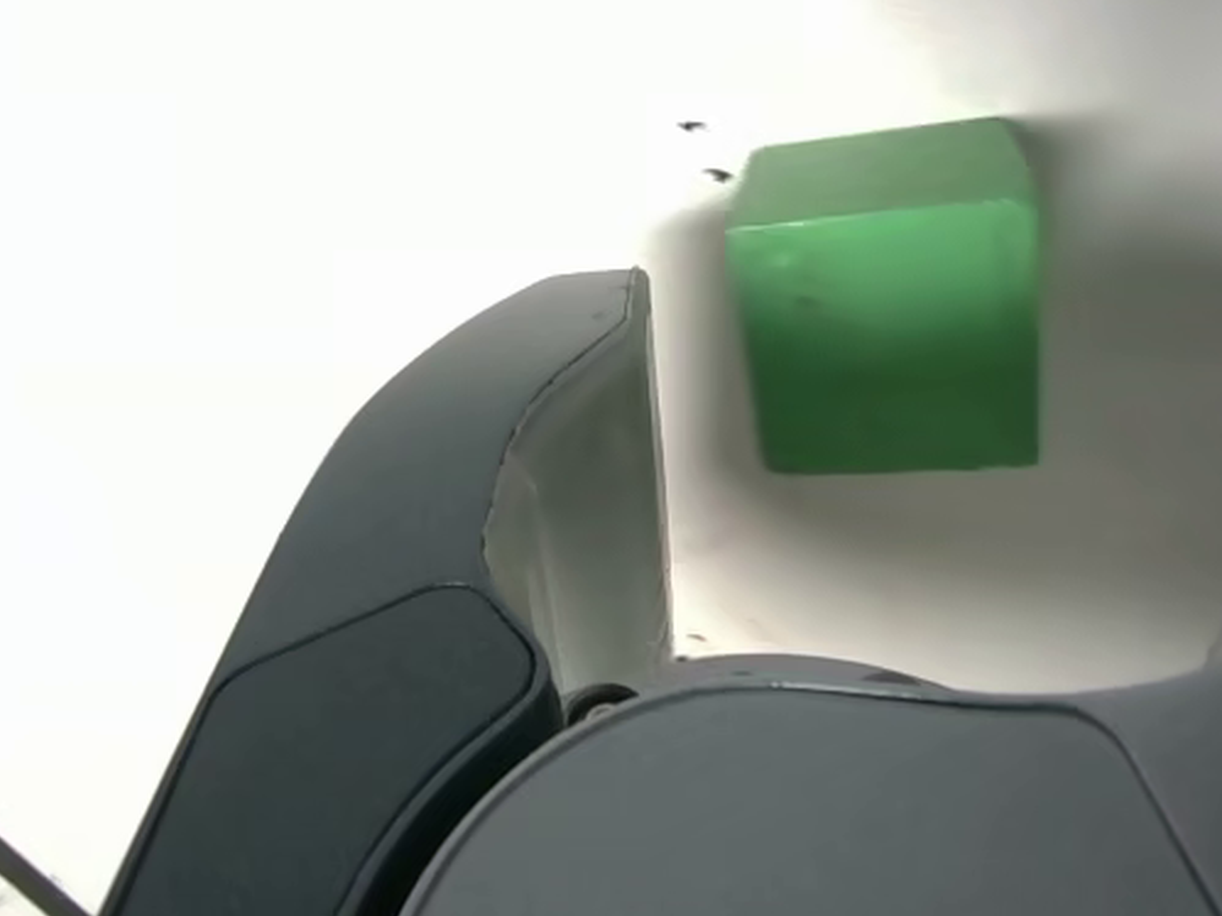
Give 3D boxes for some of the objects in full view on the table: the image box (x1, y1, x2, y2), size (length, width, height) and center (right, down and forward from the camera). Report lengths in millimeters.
- green cube: [725, 120, 1041, 473]; [37, 36, 46]; [40, -26, 138] mm

